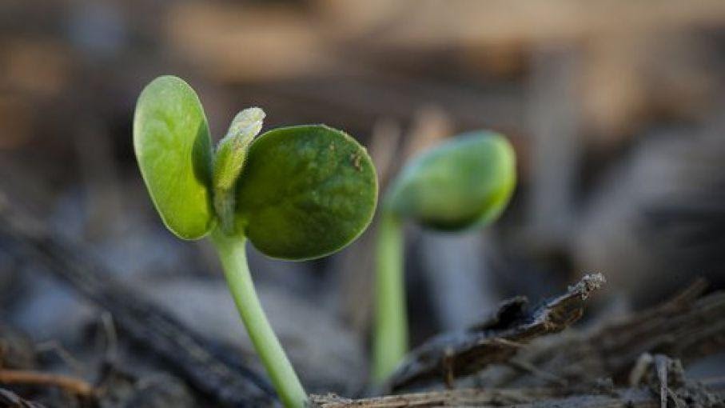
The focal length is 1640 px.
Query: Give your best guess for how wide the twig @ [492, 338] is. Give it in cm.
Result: roughly 0.5 cm
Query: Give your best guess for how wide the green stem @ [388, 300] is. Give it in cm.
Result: roughly 0.4 cm
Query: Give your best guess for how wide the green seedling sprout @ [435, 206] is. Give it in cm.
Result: roughly 1.4 cm
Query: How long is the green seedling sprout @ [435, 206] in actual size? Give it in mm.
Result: About 37 mm.
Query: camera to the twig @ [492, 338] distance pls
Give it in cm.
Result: I'd say 18.5 cm.
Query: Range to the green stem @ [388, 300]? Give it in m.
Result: That's 0.229 m.
